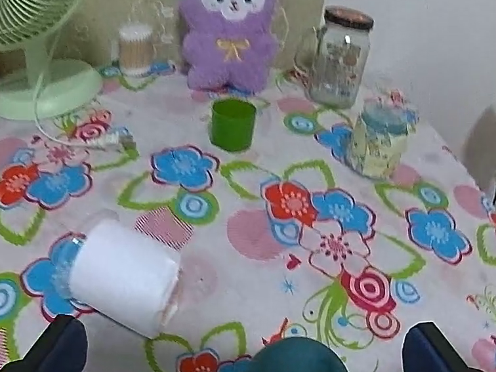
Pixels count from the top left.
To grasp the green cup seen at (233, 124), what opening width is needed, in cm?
5.2 cm.
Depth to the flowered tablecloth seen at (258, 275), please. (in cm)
34.3 cm.
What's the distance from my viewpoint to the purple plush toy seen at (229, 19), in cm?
52.3 cm.
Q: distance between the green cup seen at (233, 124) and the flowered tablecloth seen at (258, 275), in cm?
18.6 cm.
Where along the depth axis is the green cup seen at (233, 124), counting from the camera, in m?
0.448 m.
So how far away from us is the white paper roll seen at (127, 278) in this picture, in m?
0.256 m.
